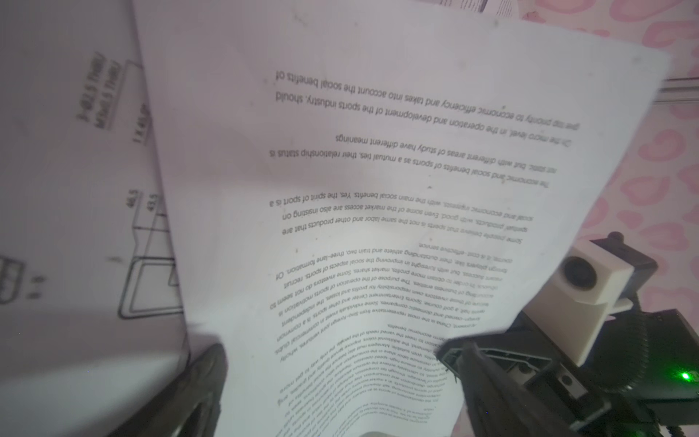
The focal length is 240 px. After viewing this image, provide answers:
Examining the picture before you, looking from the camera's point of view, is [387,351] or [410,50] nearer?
[410,50]

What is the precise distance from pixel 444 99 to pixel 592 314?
165 mm

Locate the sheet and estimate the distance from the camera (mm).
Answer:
[378,189], 133 mm

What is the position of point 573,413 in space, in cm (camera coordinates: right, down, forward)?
(16.1, 12.7, 16.9)

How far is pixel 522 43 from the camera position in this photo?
0.09 meters

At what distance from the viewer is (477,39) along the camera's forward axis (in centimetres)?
9.4

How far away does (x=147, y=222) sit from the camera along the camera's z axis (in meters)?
0.07

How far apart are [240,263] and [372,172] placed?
7.6 cm

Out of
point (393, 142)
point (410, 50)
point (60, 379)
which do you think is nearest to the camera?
point (60, 379)

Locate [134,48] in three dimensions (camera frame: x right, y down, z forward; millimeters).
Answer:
(-53, -40, 62)

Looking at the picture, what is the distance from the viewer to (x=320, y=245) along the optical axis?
0.436 feet

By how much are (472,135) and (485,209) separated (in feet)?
0.12

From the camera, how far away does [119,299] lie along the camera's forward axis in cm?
7.0

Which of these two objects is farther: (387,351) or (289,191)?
(387,351)

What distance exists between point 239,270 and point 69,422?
5.7 cm

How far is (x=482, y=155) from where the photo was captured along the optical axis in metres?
0.12

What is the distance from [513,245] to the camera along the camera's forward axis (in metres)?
0.13

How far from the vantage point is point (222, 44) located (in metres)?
0.08
